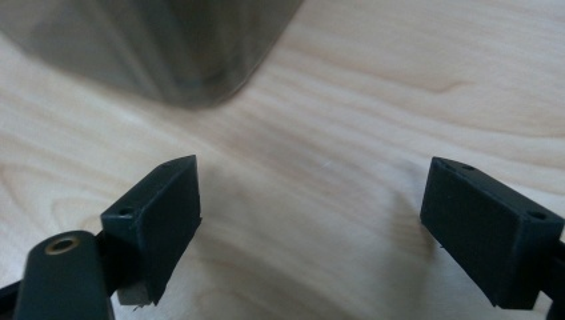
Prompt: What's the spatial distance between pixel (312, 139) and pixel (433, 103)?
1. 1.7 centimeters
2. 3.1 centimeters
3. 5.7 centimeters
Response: 3. 5.7 centimeters

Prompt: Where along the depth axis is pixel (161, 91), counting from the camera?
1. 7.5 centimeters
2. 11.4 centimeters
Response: 2. 11.4 centimeters

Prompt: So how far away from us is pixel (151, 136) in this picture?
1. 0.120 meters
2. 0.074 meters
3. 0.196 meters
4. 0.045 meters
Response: 1. 0.120 meters

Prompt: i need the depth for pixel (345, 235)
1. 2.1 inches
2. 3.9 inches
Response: 2. 3.9 inches

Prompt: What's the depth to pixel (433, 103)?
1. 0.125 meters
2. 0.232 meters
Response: 1. 0.125 meters

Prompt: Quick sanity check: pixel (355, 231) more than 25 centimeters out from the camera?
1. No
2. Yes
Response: 1. No

